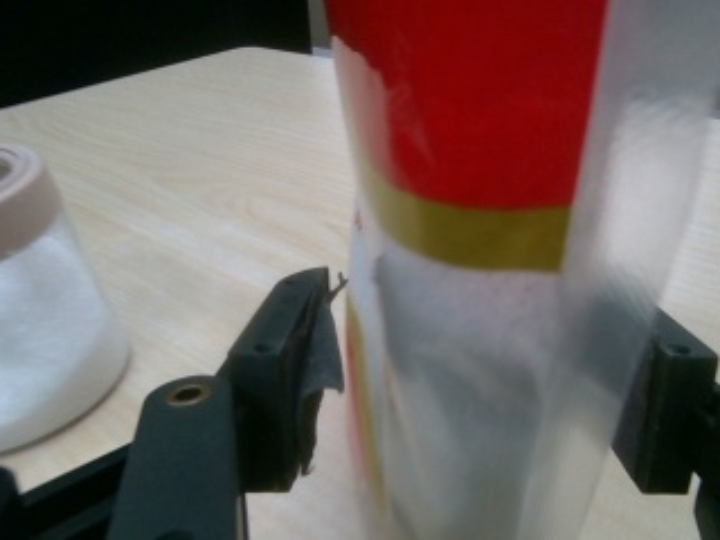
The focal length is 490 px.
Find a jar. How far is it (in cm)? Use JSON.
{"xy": [3, 327], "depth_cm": 15.9}
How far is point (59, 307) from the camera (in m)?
0.174
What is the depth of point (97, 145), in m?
0.422
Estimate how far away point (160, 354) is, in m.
0.221
